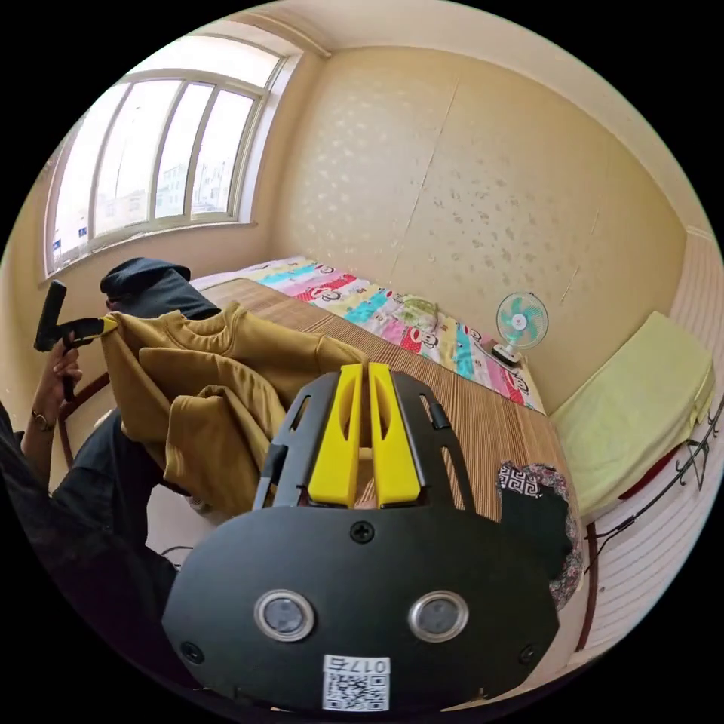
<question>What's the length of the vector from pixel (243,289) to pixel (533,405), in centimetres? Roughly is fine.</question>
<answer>166 centimetres.</answer>
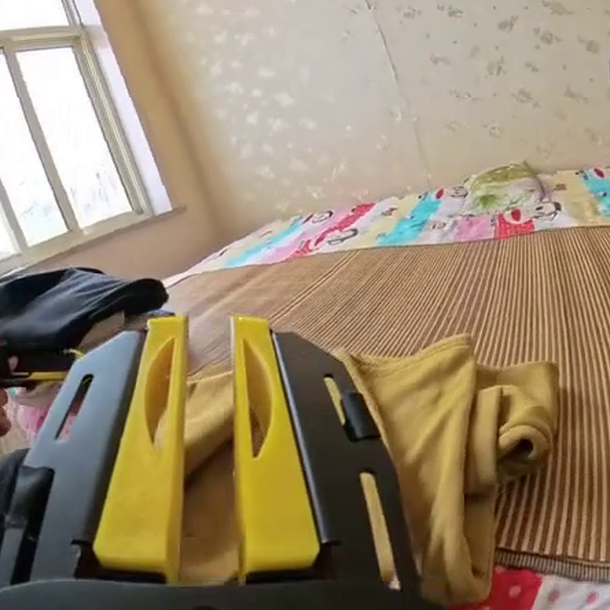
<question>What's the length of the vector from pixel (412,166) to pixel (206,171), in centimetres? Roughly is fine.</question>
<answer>117 centimetres.</answer>
